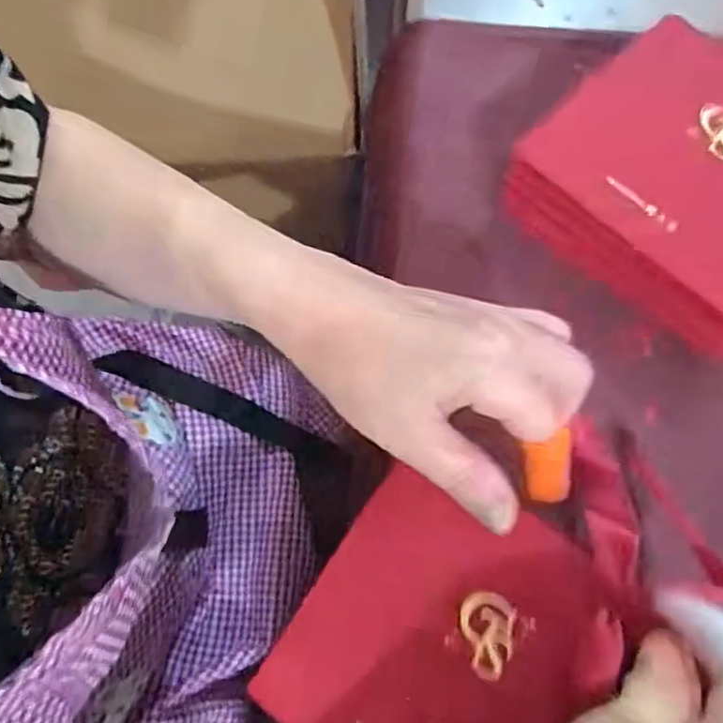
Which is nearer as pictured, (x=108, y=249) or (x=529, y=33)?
(x=108, y=249)

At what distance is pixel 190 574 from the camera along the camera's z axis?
1.402 ft

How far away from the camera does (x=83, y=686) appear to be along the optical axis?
0.898 feet

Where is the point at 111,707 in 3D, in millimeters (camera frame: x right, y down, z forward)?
(-154, 211, 380)

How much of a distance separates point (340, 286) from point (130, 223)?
113 millimetres

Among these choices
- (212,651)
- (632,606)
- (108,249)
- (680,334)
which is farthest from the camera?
(212,651)

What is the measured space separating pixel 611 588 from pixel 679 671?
1.35 inches

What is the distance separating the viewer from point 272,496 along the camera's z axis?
1.642ft

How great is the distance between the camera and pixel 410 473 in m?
0.290

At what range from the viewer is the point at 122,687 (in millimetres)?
378

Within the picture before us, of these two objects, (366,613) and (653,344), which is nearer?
(366,613)

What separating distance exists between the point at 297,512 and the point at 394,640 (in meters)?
0.221

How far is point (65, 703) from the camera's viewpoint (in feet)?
0.885

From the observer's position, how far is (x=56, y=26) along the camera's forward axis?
0.450 m

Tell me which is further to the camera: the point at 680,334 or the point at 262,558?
the point at 262,558

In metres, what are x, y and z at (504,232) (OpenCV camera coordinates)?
(0.081, -0.074, 0.360)

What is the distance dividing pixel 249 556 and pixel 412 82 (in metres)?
0.367

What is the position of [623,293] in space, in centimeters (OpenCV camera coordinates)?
(13.8, -3.6, 33.7)

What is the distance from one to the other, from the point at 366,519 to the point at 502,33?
0.320 metres

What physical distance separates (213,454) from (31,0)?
1.183 ft

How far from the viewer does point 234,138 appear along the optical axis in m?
0.497

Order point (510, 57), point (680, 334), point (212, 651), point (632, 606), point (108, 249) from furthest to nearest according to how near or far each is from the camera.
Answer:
point (212, 651) → point (510, 57) → point (680, 334) → point (108, 249) → point (632, 606)

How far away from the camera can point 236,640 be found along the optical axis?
1.490 feet
